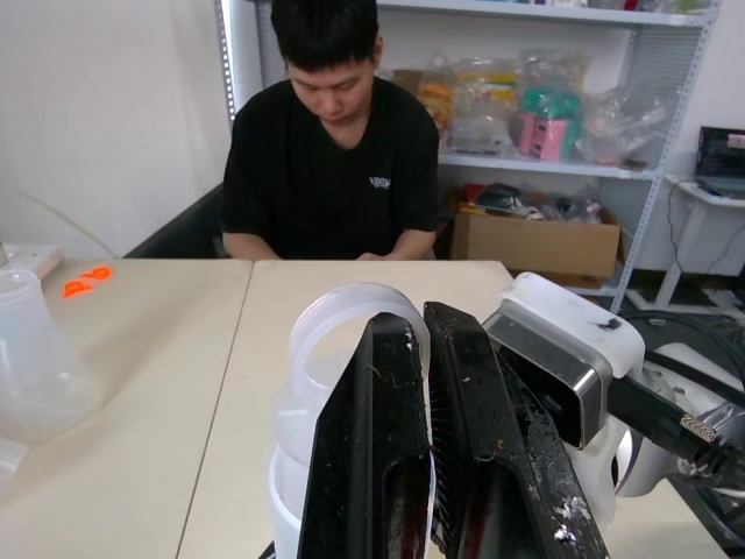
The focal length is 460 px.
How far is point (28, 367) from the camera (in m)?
0.371
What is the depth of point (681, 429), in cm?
12.0
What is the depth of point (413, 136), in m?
0.960
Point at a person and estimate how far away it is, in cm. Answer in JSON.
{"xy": [332, 150], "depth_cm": 93.9}
